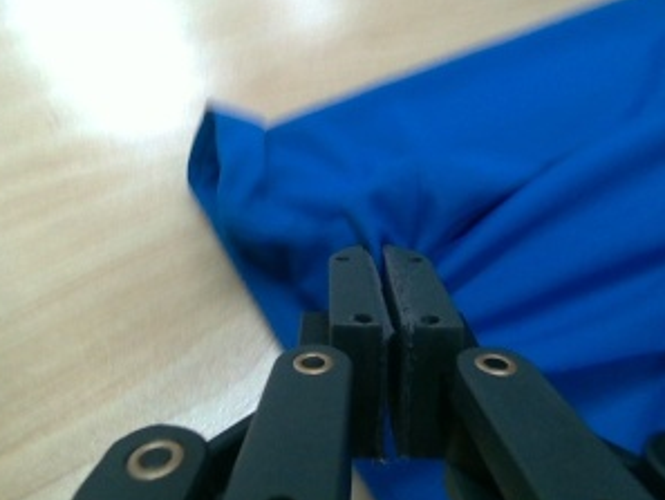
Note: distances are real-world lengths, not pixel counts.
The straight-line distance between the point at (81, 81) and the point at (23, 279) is 3.8 inches.
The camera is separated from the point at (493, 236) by 6.8 inches.
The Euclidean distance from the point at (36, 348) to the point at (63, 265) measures 1.1 inches.
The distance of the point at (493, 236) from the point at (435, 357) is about 4.0 inches.
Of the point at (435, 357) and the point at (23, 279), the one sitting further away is the point at (23, 279).
